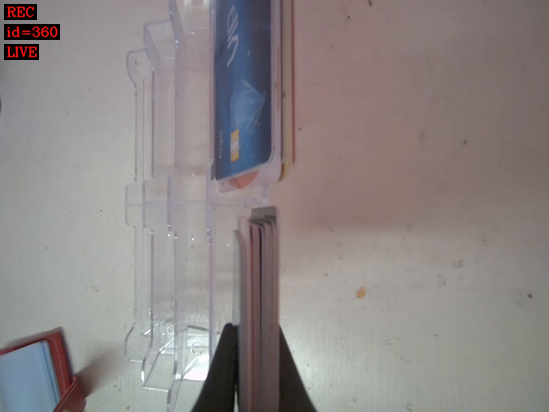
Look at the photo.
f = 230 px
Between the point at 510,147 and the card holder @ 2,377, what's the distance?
I'd say 45.8 centimeters.

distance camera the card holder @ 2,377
The camera is 19.4 centimeters from the card holder @ 2,377.

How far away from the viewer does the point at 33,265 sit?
20.2 centimeters.

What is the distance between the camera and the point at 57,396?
It's about 18.9 centimeters away.

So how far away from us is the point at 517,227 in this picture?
Roughly 16.6 centimeters.

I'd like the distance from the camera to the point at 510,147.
I'd say 16.7 centimeters.

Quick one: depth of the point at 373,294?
About 17.3 centimeters from the camera.

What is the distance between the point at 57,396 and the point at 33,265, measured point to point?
I get 11.5 centimeters.

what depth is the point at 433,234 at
About 17.0 centimeters.

